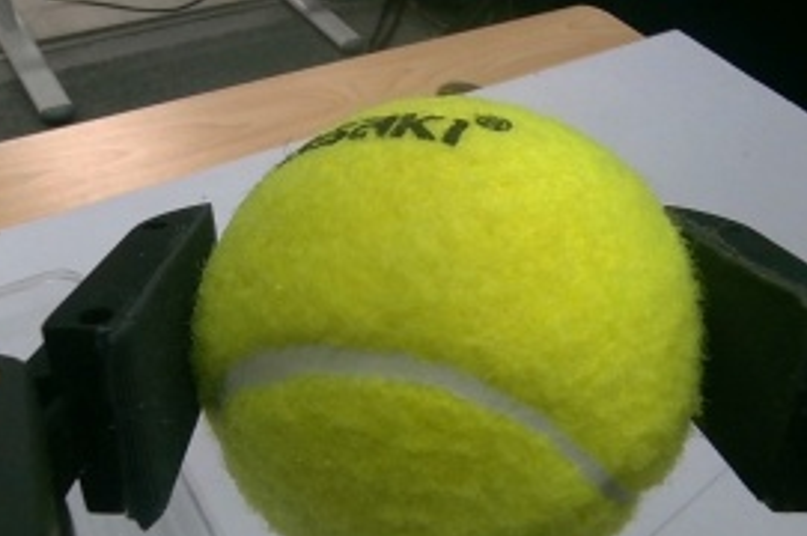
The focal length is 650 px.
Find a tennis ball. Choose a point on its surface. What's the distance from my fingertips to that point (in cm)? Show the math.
Where the fingertips would meet: pixel (421, 279), depth ≈ 10.8 cm
Tennis ball: pixel (448, 355), depth ≈ 7.0 cm
Ahead = object depth - fingertip depth = 7.0 - 10.8 = -3.8 cm
Right of the fingertips ≈ 0.1 cm
Down from the fingertips ≈ 1.0 cm
Straight-line distance = √(ahead² + right² + down²) = √((-3.8)² + 0.1² + 1.0²) = 3.9 cm
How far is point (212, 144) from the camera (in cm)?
43.2
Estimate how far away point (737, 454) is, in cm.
9.0
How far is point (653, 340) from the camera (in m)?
0.078
